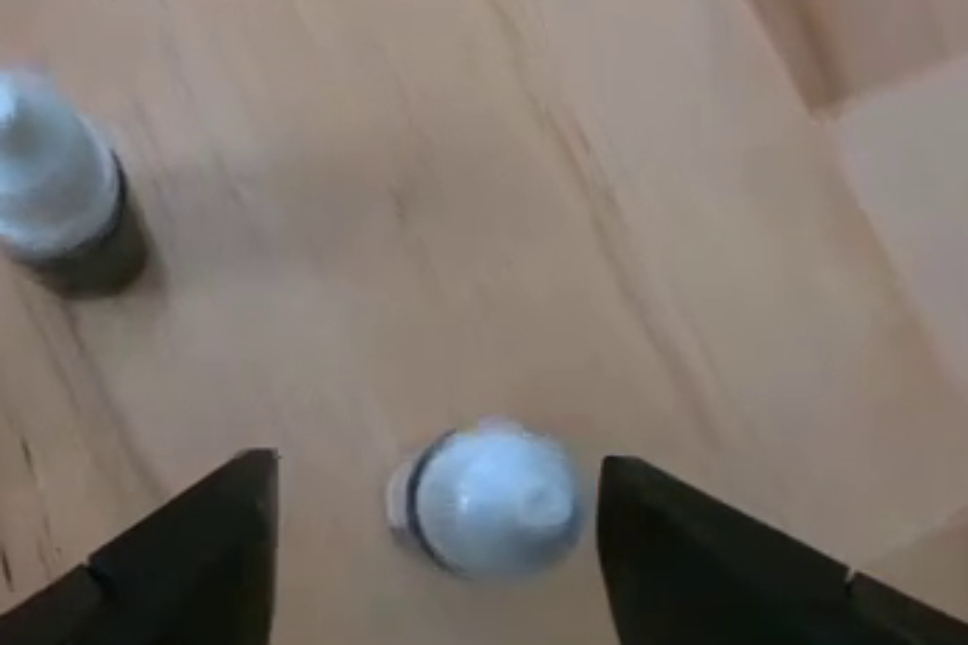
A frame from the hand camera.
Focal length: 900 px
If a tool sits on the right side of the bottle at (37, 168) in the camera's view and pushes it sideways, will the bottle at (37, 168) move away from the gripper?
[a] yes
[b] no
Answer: a
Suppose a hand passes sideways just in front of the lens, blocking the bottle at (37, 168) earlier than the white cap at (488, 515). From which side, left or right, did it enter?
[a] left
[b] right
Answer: a
